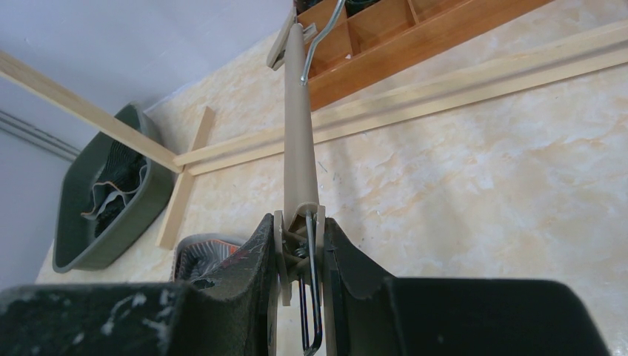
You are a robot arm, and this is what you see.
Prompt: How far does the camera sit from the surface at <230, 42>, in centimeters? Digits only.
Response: 66.6

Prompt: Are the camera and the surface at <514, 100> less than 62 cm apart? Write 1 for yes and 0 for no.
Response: 1

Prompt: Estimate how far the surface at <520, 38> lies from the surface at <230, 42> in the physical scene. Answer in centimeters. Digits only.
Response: 53.1

